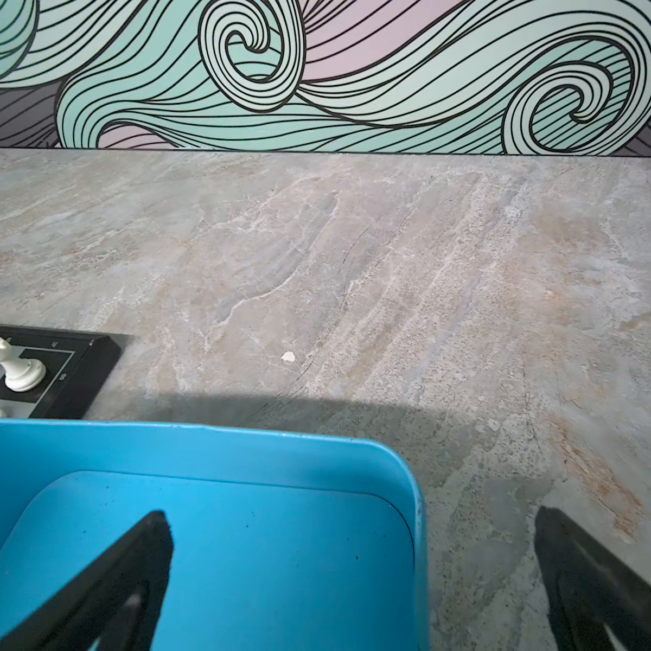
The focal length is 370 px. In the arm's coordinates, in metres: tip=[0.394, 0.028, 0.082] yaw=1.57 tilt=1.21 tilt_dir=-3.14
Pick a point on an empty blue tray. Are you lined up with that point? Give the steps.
Empty blue tray: pixel (209, 436)
Spot straight below the gripper: (351, 584)
Gap right in the image: about -0.053 m
Gap up in the image: about 0.037 m
Image right, in the arm's axes = (cos(yaw), sin(yaw)) = (cos(1.57), sin(1.57)) = (0.001, 1.000)
Image up, in the arm's axes = (-sin(yaw), cos(yaw)) = (-1.000, 0.001)
Move = gap right * image right + gap up * image up = -0.053 * (0.001, 1.000) + 0.037 * (-1.000, 0.001) = (-0.037, -0.053) m
Target = tip + move = (0.394, 0.028) + (-0.037, -0.053) = (0.357, -0.025) m
Distance to move = sqrt((-0.037)^2 + (-0.053)^2) = 0.065 m
Lined up (within 0.02 m)? 0.065 >= 0.02, so no
